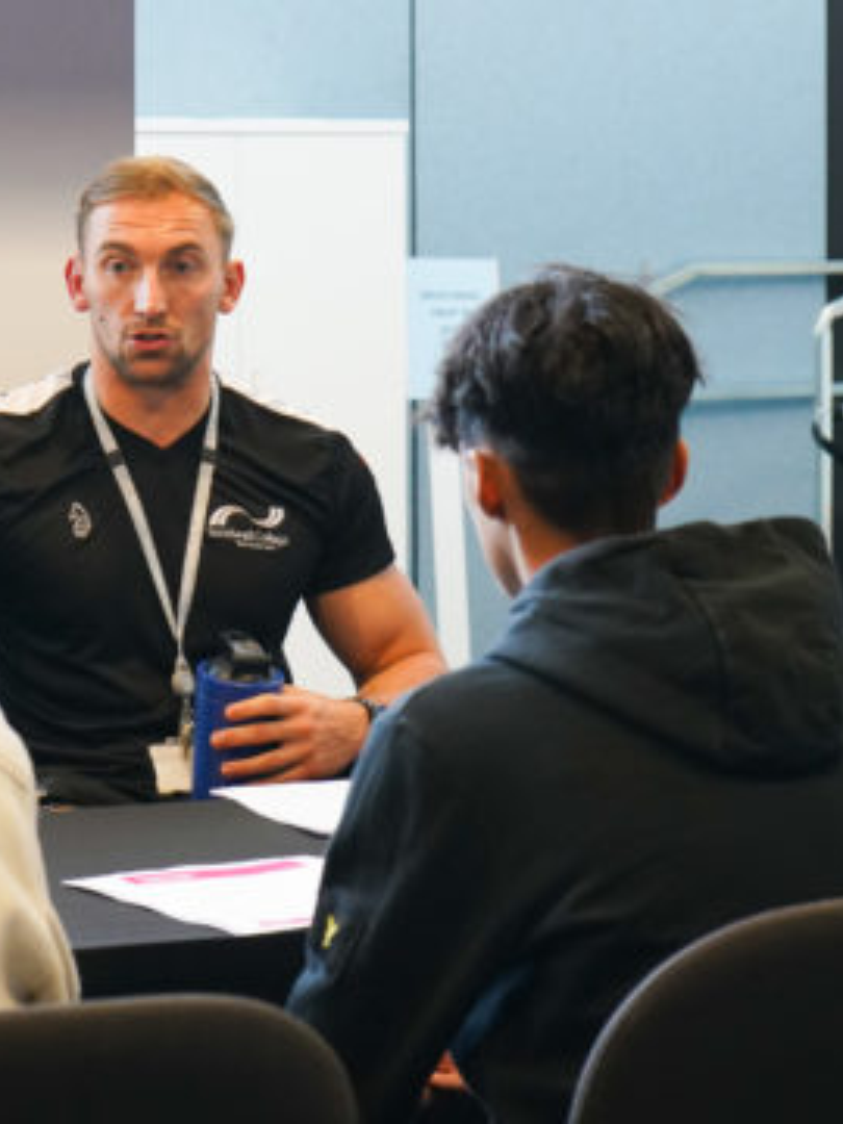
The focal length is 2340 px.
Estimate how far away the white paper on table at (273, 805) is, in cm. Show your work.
Edges: (213, 793), (350, 785)
Actual size ≈ 14.9 cm
Size in pixels = √((350 - 213)² + (793 - 785)²) = 137 px
Depth = focal length · actual size / size in pixels = 2340 · 14.9 / 137 = 254.5 cm
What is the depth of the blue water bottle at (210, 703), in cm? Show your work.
Edges: (271, 651), (192, 794)
Actual size ≈ 18.0 cm
Size in pixels = √((271 - 192)² + (794 - 651)²) = 163 px
Depth = focal length · actual size / size in pixels = 2340 · 18.0 / 163 = 258.4 cm
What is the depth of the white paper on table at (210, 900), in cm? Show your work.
Edges: (63, 884), (324, 862)
Actual size ≈ 24.0 cm
Size in pixels = √((324 - 63)² + (884 - 862)²) = 262 px
Depth = focal length · actual size / size in pixels = 2340 · 24.0 / 262 = 214.4 cm
